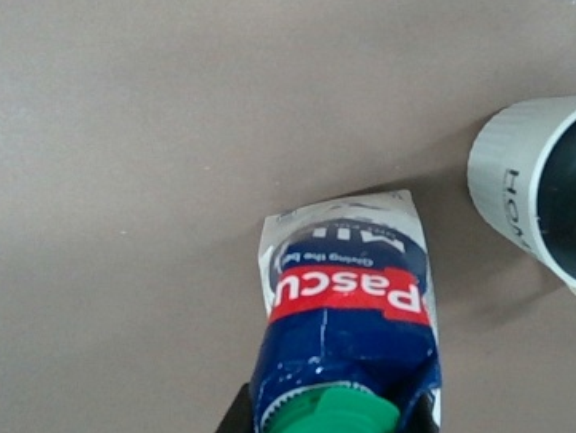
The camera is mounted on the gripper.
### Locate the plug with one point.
This photo doesn't show any plug.

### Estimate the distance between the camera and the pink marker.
I'd need a view that shows the pink marker, and this one doesn't.

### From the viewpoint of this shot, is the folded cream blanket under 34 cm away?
This image doesn't seem to have a folded cream blanket in it.

